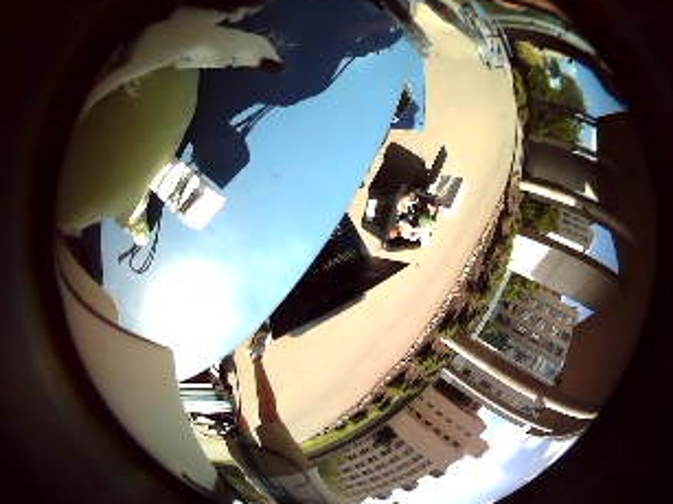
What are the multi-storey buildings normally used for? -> Buildings like these are normally used for people to live or work in.
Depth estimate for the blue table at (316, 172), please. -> I'd say 0.4ft.
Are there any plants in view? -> Yes, there is greenery outside near the buildings.
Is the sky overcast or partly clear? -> The sky is partly clear, with blue showing beside white clouds.
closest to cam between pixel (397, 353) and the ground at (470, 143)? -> That's the ground at (470, 143).
